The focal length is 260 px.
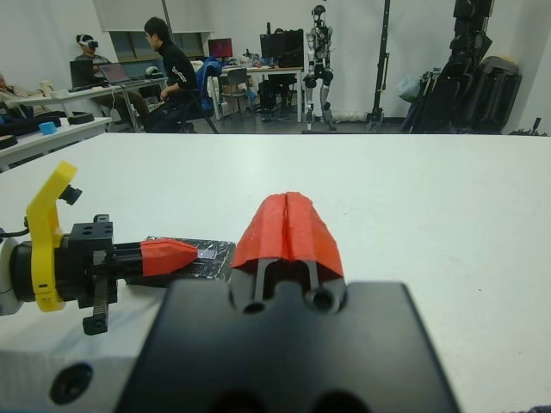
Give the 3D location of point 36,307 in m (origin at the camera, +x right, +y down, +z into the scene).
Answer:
(-0.265, 0.091, 0.268)

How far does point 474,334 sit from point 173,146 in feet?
2.41

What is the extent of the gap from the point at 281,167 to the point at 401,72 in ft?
10.21

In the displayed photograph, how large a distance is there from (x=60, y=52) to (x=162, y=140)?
3.32m

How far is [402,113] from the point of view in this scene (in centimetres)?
309.5

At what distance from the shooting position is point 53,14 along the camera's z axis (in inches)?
102.18

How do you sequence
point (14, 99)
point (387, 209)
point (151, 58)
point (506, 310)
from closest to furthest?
point (506, 310) → point (387, 209) → point (14, 99) → point (151, 58)

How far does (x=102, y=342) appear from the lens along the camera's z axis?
23.3 centimetres

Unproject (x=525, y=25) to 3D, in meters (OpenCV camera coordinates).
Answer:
(2.149, -1.758, 2.156)

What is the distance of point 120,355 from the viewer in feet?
0.72

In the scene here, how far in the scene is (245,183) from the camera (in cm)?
48.8

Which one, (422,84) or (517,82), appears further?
(422,84)

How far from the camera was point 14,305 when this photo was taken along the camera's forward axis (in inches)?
7.20

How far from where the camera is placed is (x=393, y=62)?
2850mm

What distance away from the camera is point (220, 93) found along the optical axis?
3.52 metres

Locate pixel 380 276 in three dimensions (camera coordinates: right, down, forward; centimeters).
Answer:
(10.5, 5.9, 28.0)

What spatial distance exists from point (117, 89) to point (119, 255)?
10.409 ft

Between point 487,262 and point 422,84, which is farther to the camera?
point 422,84

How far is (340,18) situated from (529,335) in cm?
352.6

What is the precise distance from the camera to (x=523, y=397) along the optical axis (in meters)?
0.18

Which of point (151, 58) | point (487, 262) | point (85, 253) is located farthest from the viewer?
point (151, 58)

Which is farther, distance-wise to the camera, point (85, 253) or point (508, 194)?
point (508, 194)

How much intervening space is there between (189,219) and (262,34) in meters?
3.85
